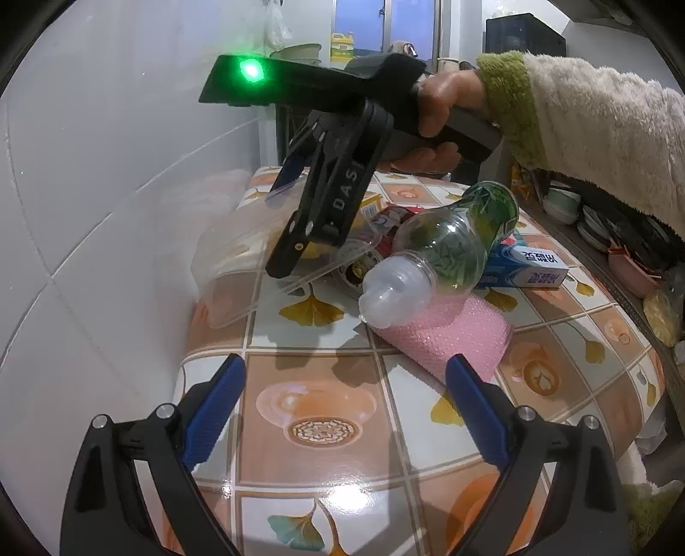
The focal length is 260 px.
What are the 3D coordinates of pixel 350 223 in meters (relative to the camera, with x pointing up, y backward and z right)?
(0.033, -0.128, 0.004)

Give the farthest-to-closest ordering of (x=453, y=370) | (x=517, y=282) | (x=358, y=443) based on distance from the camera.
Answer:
(x=517, y=282), (x=358, y=443), (x=453, y=370)

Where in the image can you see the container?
(239,264)

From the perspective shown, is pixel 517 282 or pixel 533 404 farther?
pixel 517 282

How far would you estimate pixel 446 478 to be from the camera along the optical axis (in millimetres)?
120

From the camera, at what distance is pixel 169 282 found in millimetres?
200

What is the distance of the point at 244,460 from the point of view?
121mm

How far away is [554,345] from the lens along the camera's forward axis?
20.0 cm

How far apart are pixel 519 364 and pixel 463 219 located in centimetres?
13.6

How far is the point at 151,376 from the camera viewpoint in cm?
14.9

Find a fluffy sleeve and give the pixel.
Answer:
(599, 137)

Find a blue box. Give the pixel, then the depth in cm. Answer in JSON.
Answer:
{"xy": [531, 263], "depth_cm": 25.2}

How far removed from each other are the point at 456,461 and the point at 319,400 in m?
0.10

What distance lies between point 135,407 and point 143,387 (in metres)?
0.02

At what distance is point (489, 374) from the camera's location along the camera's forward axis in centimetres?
16.4

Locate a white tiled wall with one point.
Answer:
(107,214)

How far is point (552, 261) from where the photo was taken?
26.1 centimetres

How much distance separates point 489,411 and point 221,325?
0.628 ft

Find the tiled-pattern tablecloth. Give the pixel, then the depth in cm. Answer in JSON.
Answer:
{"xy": [325, 462], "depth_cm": 12.8}

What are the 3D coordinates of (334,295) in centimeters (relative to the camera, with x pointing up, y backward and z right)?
(-0.6, -24.2, -0.7)

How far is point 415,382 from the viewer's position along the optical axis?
0.582 ft

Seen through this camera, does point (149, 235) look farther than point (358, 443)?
Yes
